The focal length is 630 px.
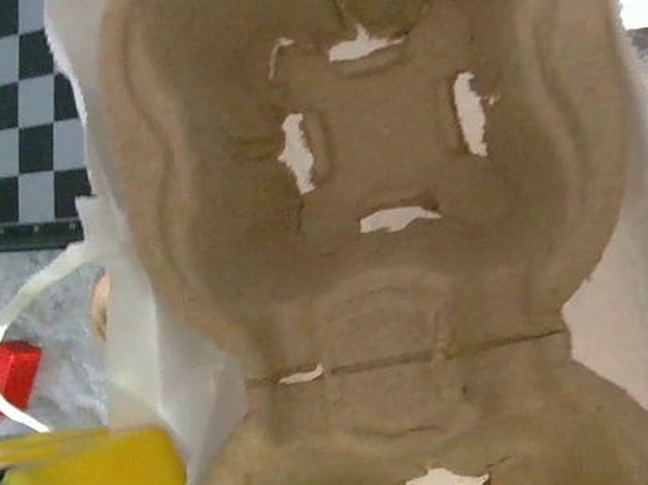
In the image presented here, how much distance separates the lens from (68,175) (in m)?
0.523

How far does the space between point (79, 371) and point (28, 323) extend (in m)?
0.076

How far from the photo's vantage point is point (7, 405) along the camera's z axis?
573 mm

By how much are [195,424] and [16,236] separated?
1.544ft

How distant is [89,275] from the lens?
0.561 metres

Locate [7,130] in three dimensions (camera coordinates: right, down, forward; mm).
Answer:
(-267, -94, 558)

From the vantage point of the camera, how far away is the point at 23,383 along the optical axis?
1.888ft

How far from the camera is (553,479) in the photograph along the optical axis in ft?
0.293

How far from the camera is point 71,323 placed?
1.859 feet

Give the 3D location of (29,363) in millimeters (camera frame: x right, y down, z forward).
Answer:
(-262, 109, 575)

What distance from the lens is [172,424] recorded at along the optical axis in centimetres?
13.7

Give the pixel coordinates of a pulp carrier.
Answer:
(372,220)

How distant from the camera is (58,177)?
529 millimetres
